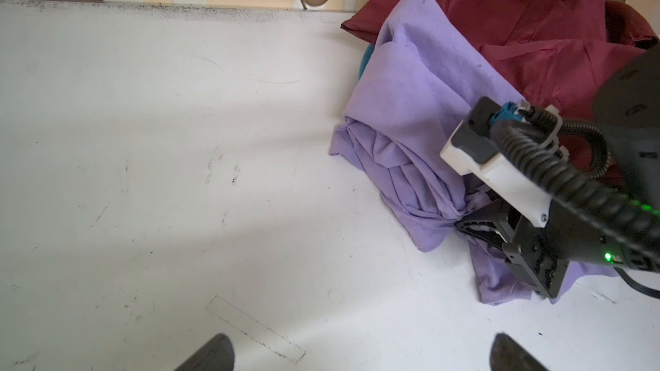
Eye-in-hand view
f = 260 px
To center on the cloth at (427, 76), the arm must translate right.
Right now, the dark red garment at (536, 19) is 388 mm from the gripper tips.
Seen from the camera, the cloth at (427, 76) lies at a depth of 244 mm.
